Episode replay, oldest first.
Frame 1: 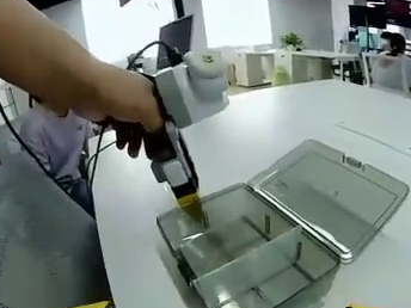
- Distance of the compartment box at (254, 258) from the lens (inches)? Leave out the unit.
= 7.9
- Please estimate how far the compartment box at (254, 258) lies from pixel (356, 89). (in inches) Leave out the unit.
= 42.3
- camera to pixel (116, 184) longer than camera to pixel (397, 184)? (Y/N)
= Y
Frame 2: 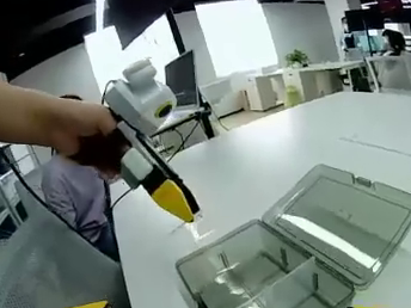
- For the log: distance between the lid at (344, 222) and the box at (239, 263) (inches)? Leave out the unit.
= 5.6
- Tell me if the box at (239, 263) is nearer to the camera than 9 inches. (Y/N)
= N
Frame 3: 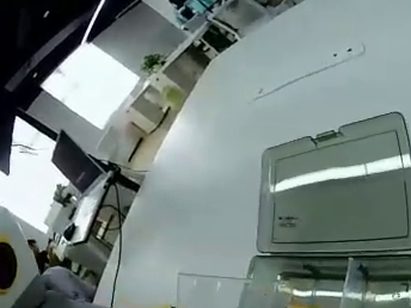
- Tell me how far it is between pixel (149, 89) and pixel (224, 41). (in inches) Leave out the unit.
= 63.1
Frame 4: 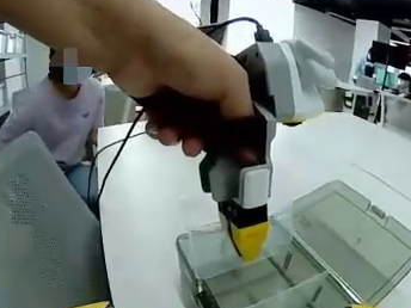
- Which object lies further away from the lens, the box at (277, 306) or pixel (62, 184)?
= pixel (62, 184)
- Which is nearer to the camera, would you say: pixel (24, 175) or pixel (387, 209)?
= pixel (24, 175)
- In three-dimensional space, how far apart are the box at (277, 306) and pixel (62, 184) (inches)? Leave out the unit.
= 11.6
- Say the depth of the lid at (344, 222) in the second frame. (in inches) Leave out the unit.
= 9.3
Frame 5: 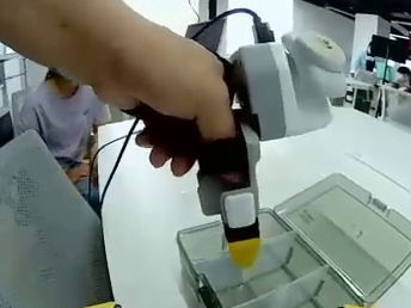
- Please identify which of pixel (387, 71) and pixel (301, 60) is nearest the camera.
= pixel (301, 60)
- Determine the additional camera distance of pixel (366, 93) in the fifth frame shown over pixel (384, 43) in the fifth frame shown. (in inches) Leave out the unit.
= 23.1
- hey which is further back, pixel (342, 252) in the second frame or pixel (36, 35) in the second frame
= pixel (36, 35) in the second frame
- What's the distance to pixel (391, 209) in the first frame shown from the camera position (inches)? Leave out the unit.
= 7.8
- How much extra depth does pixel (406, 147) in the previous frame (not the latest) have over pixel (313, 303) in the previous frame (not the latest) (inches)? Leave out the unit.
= 22.3
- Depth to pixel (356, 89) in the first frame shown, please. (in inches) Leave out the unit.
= 38.3
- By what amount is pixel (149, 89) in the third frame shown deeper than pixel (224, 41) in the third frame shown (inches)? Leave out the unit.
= 28.7
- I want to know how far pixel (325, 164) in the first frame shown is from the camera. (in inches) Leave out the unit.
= 11.7
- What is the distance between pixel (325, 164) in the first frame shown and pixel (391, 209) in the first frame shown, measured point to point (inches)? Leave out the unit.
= 4.4
